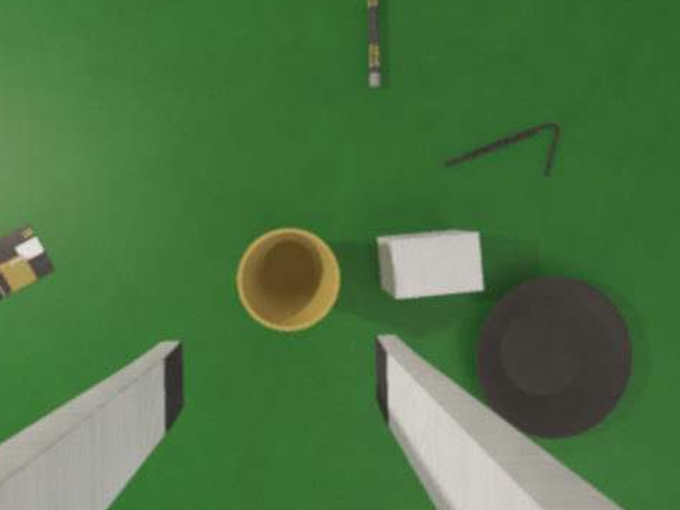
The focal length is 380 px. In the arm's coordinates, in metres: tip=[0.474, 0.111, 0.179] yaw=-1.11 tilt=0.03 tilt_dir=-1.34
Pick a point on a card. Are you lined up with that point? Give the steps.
Card: pixel (2, 268)
Going straight down, the gripper lands at: (285, 270)
Gap right in the picture ≈ -0.281 m
Gap up in the picture ≈ 0.012 m
Picture right, in the arm's axes = (cos(yaw), sin(yaw)) = (cos(-1.11), sin(-1.11)) = (0.445, -0.896)
Picture up, in the arm's axes = (-sin(yaw), cos(yaw)) = (0.896, 0.445)
Move = gap right × picture right + gap up × picture up = -0.281 × (0.445, -0.896) + 0.012 × (0.896, 0.445) = (-0.114, 0.257) m
New position = tip + move = (0.474, 0.111) + (-0.114, 0.257) = (0.360, 0.368) m
Distance to move = √((-0.114)² + 0.257²) = 0.281 m
Lined up (within 0.02 m)? 0.281 ≥ 0.02, so no
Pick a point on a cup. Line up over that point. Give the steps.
Cup: pixel (288, 279)
Going straight down, the gripper lands at: (285, 270)
Gap right in the picture ≈ 0.002 m
Gap up in the picture ≈ -0.009 m
Picture right, in the arm's axes = (cos(yaw), sin(yaw)) = (cos(-1.11), sin(-1.11)) = (0.445, -0.896)
Picture up, in the arm's axes = (-sin(yaw), cos(yaw)) = (0.896, 0.445)
Move = gap right × picture right + gap up × picture up = 0.002 × (0.445, -0.896) + (-0.009) × (0.896, 0.445) = (-0.007, -0.006) m
New position = tip + move = (0.474, 0.111) + (-0.007, -0.006) = (0.467, 0.105) m
Distance to move = √((-0.007)² + (-0.006)²) = 0.009 m
Already lined up (within 0.02 m)? 0.009 < 0.02, so yes
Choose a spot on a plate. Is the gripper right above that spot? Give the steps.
Plate: pixel (553, 357)
Going straight down, the gripper lands at: (285, 270)
Gap right in the picture ≈ 0.284 m
Gap up in the picture ≈ -0.102 m
Picture right, in the arm's axes = (cos(yaw), sin(yaw)) = (cos(-1.11), sin(-1.11)) = (0.445, -0.896)
Picture up, in the arm's axes = (-sin(yaw), cos(yaw)) = (0.896, 0.445)
Move = gap right × picture right + gap up × picture up = 0.284 × (0.445, -0.896) + (-0.102) × (0.896, 0.445) = (0.035, -0.300) m
New position = tip + move = (0.474, 0.111) + (0.035, -0.300) = (0.509, -0.189) m
Distance to move = √(0.035² + (-0.300)²) = 0.302 m
Lined up (within 0.02 m)? 0.302 ≥ 0.02, so no
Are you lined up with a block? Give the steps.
Block: pixel (430, 263)
Going straight down, the gripper lands at: (285, 270)
Gap right in the picture ≈ 0.134 m
Gap up in the picture ≈ 0.009 m
Picture right, in the arm's axes = (cos(yaw), sin(yaw)) = (cos(-1.11), sin(-1.11)) = (0.445, -0.896)
Picture up, in the arm's axes = (-sin(yaw), cos(yaw)) = (0.896, 0.445)
Move = gap right × picture right + gap up × picture up = 0.134 × (0.445, -0.896) + 0.009 × (0.896, 0.445) = (0.068, -0.116) m
New position = tip + move = (0.474, 0.111) + (0.068, -0.116) = (0.542, -0.005) m
Distance to move = √(0.068² + (-0.116)²) = 0.134 m
Lined up (within 0.02 m)? 0.134 ≥ 0.02, so no
